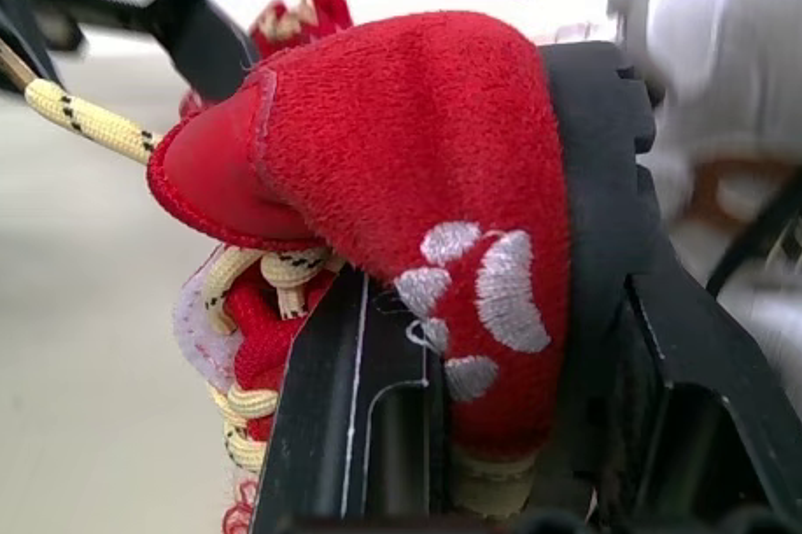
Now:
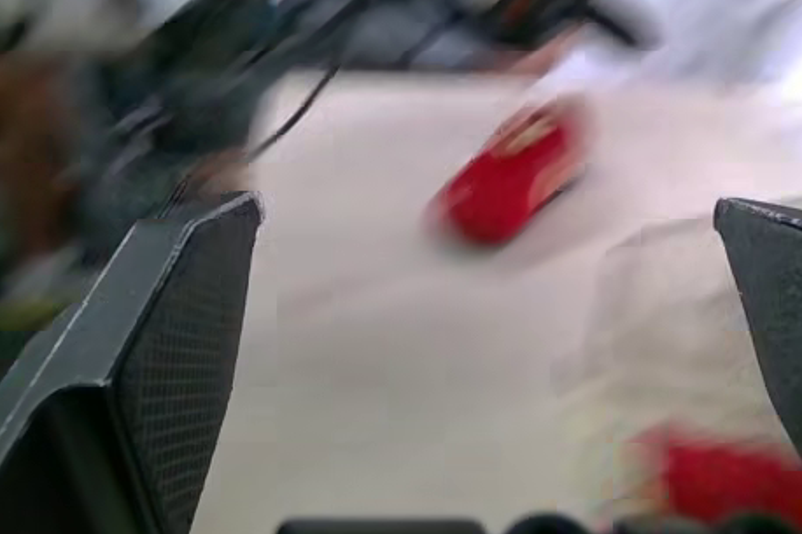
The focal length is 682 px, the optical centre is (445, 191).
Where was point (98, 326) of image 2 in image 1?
on the gripper
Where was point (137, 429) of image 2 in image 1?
on the gripper
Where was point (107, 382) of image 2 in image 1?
on the gripper
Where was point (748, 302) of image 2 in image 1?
on the gripper
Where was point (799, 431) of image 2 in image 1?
on the gripper
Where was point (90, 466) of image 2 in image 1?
on the gripper
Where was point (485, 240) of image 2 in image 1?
hidden
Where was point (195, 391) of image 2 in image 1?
on the gripper
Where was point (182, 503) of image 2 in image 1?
on the gripper
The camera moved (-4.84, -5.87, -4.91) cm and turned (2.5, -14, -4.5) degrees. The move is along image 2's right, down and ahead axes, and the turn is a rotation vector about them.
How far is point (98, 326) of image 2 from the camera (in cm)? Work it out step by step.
In image 1: it moves with the camera, so can't triangulate
Depth ≈ 6.3 cm
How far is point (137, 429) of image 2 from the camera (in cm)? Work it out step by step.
In image 1: it moves with the camera, so can't triangulate
Depth ≈ 6.2 cm
